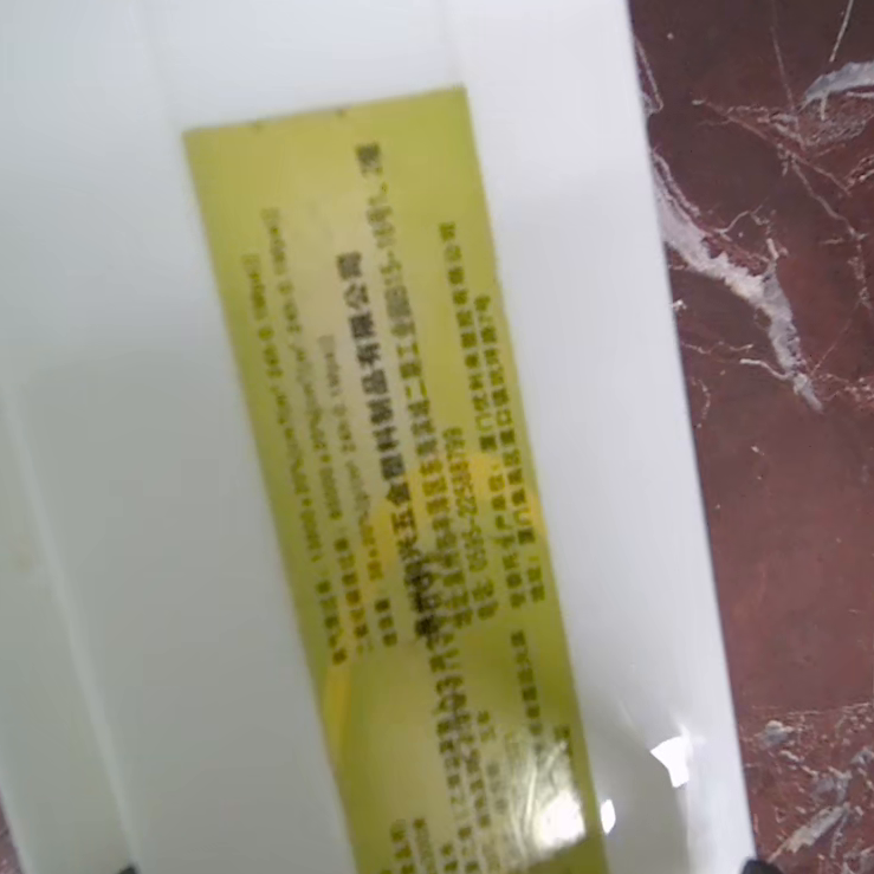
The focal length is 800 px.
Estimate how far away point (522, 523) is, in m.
0.092
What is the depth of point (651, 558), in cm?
9.7
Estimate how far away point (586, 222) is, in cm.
9.0
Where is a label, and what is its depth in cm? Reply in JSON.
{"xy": [340, 195], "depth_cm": 8.2}
